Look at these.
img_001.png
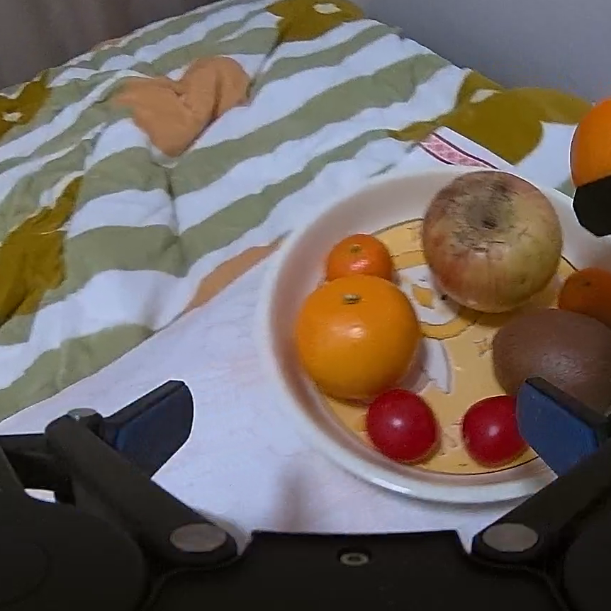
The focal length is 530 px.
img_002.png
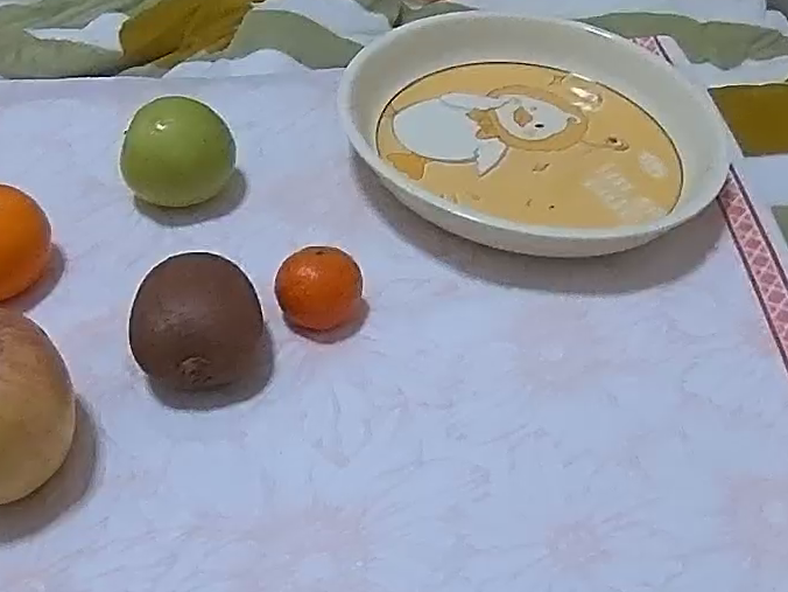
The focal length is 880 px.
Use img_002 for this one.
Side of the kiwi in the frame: left.
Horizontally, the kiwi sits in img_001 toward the right.
